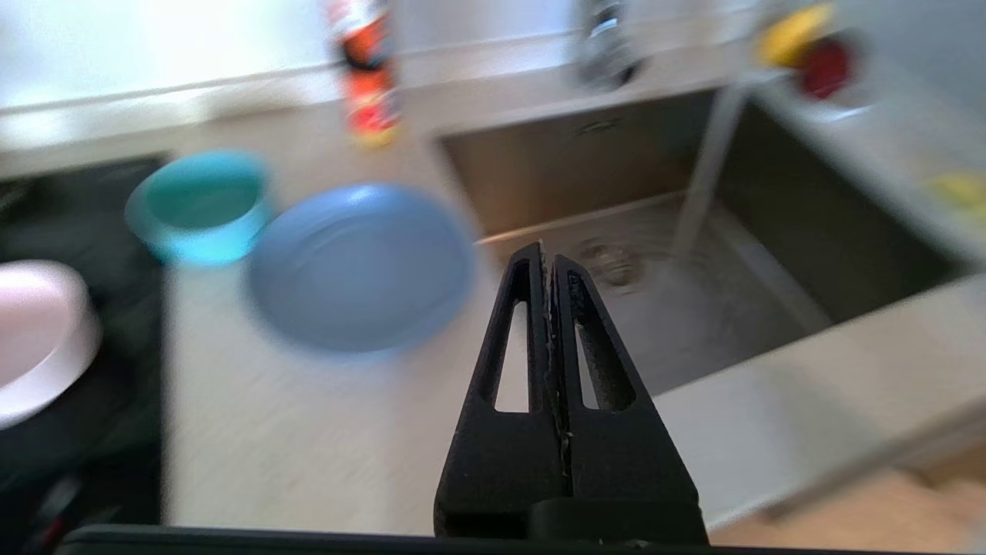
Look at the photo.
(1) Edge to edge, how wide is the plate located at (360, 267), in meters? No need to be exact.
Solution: 0.21 meters
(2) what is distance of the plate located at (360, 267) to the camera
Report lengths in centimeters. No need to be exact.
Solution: 50 centimeters
